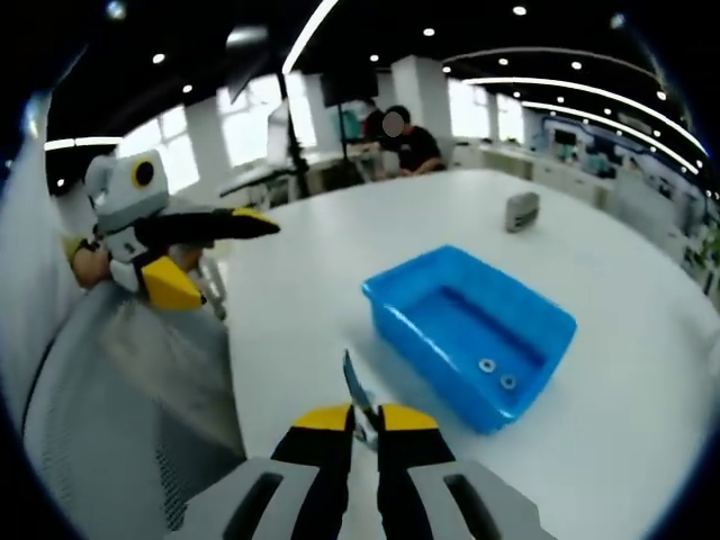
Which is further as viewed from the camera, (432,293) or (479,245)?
(479,245)

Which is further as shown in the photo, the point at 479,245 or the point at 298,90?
the point at 298,90

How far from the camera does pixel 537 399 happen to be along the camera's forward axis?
0.15 meters

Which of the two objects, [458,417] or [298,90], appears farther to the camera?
[298,90]

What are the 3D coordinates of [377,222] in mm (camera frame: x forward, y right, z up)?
(476, 29, 133)

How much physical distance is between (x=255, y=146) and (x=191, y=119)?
1336mm

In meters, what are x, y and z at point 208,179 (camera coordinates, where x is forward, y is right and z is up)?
(3.033, -2.548, 1.772)

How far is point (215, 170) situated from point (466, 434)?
4308 millimetres

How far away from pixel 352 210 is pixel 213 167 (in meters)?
3.85

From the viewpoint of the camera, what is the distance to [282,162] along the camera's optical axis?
0.69 metres

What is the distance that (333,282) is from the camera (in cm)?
31.7

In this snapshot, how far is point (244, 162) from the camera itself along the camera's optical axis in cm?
316.4

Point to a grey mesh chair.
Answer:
[133,386]

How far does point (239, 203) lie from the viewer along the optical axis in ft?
11.35

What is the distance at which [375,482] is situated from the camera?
12.3cm

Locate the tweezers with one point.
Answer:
(356,388)

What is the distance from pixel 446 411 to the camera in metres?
0.16

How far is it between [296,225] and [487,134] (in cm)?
592.9

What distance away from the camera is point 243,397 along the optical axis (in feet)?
0.60
